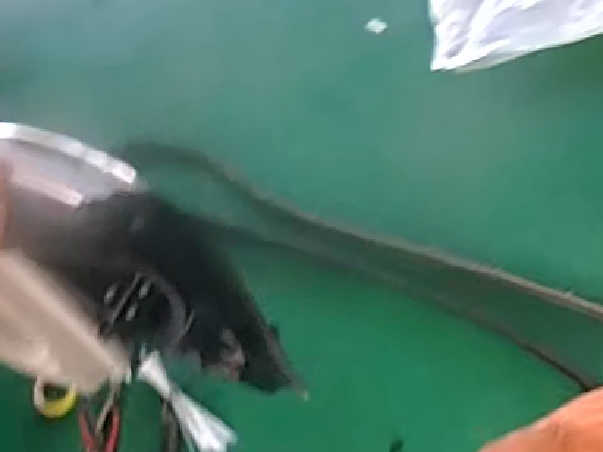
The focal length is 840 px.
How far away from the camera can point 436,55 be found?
1.794m

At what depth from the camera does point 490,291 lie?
5.101 ft

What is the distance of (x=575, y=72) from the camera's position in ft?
5.516

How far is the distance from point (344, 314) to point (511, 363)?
1.031ft

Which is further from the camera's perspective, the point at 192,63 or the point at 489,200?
the point at 192,63

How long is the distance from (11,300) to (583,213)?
114.5 cm

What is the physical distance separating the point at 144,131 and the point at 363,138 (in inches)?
19.24

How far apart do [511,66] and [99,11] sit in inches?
42.20

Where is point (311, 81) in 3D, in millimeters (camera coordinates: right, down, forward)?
(23, -327, 1927)

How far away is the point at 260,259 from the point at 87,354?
0.766 m

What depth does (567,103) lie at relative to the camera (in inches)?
65.38

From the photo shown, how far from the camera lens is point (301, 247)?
1.708 m

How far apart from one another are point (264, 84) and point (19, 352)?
1.140 meters

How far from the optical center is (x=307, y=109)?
187.6 cm

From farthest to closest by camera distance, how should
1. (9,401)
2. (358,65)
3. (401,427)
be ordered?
1. (358,65)
2. (9,401)
3. (401,427)

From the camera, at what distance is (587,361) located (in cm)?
144.8

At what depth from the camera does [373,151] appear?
178.1 centimetres

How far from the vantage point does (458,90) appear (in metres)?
1.763

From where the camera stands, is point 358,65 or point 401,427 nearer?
point 401,427

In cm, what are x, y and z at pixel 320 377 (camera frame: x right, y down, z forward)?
(3.5, 27.7, 153.2)

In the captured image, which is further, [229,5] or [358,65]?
[229,5]

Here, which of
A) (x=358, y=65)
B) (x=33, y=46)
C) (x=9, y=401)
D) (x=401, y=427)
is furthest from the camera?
(x=33, y=46)

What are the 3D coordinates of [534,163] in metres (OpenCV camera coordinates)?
(0.449, -0.120, 1.650)
